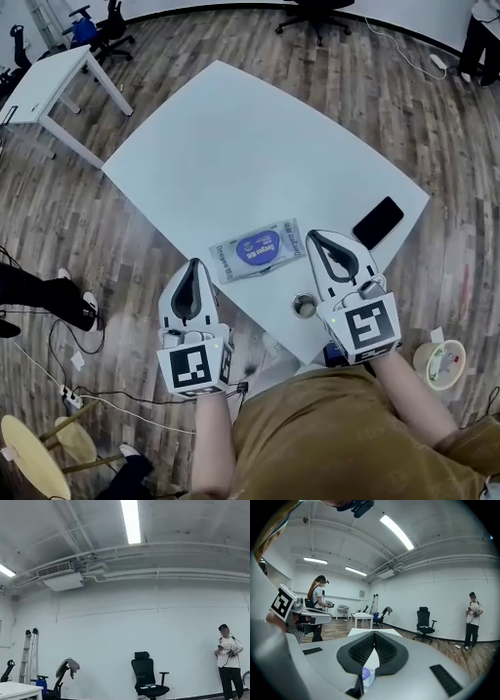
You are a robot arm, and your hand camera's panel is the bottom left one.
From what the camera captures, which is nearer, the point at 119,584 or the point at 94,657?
the point at 94,657

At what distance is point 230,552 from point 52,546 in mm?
4265

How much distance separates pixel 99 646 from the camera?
2.815 metres

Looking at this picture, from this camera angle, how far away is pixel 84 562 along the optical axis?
10.166ft

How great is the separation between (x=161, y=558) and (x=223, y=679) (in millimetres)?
3159

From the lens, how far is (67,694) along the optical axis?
2.430 metres

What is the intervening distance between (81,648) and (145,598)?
1.965 metres

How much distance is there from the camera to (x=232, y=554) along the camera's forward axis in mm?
2800

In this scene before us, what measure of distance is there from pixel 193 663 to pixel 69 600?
352.3cm

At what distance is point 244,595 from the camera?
9.378ft

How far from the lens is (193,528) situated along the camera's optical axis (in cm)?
282.2

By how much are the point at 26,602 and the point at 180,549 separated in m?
4.633

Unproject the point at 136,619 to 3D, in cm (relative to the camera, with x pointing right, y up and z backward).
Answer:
(26.3, -44.4, -296.2)

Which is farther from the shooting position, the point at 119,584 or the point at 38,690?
the point at 119,584

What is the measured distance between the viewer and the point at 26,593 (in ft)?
12.735

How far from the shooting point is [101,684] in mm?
2432

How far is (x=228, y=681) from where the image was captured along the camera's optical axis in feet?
5.638

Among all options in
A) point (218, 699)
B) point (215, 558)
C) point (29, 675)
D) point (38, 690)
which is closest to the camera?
point (38, 690)

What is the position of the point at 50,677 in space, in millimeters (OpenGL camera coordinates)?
(-1996, -1836, -2675)

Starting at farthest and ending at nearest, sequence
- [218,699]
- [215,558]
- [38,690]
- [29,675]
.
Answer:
1. [215,558]
2. [29,675]
3. [218,699]
4. [38,690]

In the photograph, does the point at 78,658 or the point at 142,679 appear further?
the point at 78,658

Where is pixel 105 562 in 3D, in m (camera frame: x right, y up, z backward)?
(-0.480, 0.951, -3.382)

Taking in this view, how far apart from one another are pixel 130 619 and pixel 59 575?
1967mm
